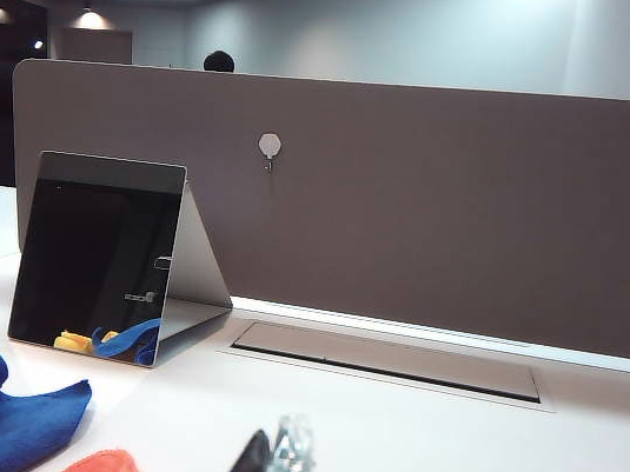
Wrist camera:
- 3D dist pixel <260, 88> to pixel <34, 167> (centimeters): 39.0
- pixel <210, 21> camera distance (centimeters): 436.0
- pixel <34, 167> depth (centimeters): 84.4
